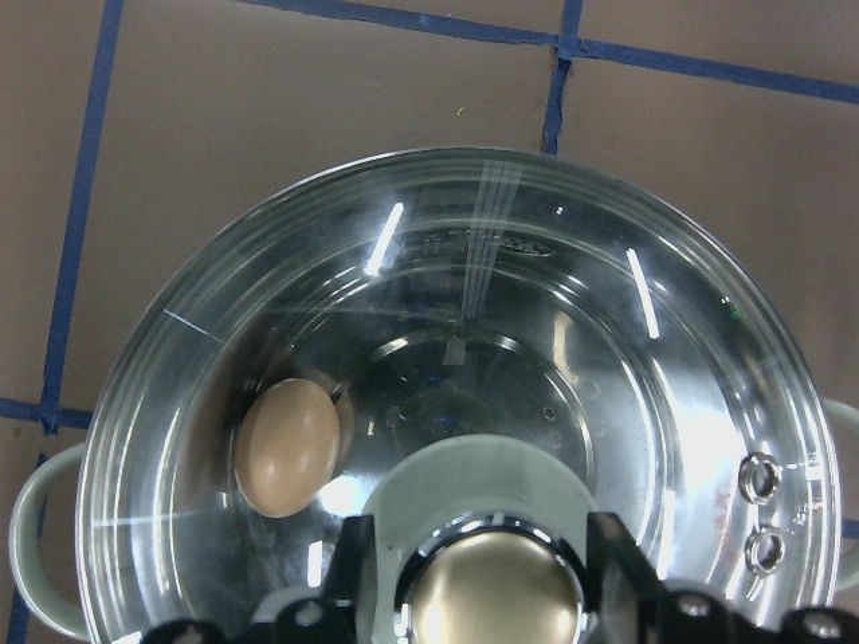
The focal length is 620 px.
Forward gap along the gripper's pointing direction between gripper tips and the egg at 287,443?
roughly 98 mm
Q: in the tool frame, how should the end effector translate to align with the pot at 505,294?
20 mm to the right, then 57 mm up
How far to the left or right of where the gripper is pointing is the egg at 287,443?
72 mm to the left
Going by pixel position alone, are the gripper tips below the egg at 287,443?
yes
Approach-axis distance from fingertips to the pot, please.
roughly 118 mm
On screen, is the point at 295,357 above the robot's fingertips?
yes
